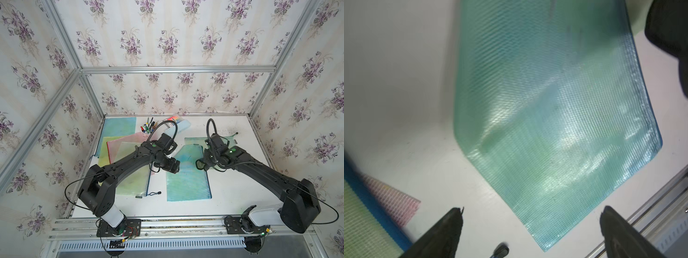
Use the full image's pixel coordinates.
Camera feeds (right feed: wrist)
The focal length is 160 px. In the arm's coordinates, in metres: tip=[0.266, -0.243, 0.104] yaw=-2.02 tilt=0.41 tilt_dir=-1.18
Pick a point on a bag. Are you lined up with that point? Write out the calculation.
Bag: pixel (553, 109)
Spot straight below the gripper: (510, 158)
Error right in the picture ≈ 0.052 m
Error up in the picture ≈ 0.053 m
Picture right, in the arm's axes = (cos(yaw), sin(yaw)) = (cos(-2.02), sin(-2.02)) = (-0.434, -0.901)
Picture up, in the arm's axes = (-sin(yaw), cos(yaw)) = (0.901, -0.434)
Move = error right × picture right + error up × picture up = 0.052 × (-0.434, -0.901) + 0.053 × (0.901, -0.434) = (0.025, -0.070) m
Target = tip + move = (0.266, -0.243) + (0.025, -0.070) = (0.291, -0.313) m
Distance to move = √(0.025² + (-0.070)²) = 0.074 m
Lined up (within 0.02 m)? 0.074 ≥ 0.02, so no
